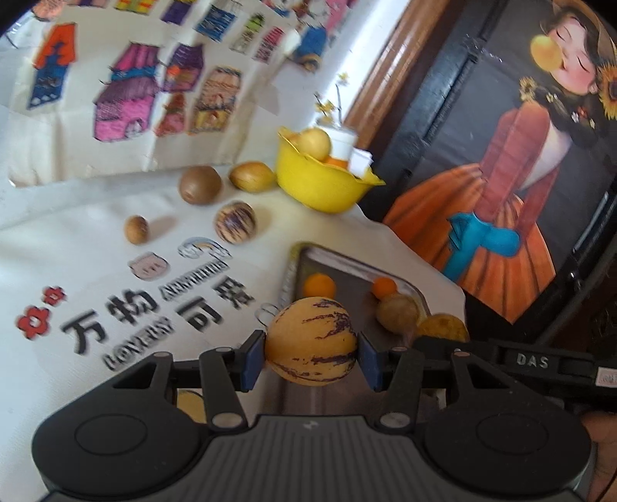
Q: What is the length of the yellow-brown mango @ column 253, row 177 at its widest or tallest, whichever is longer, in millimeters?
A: 78
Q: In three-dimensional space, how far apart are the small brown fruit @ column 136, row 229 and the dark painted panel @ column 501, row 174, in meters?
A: 0.875
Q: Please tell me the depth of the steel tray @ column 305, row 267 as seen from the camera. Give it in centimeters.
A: 35.6
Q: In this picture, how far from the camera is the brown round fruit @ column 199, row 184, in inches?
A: 13.3
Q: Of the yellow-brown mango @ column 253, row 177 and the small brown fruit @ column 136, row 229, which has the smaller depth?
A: small brown fruit
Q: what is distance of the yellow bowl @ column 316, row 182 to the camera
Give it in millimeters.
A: 459
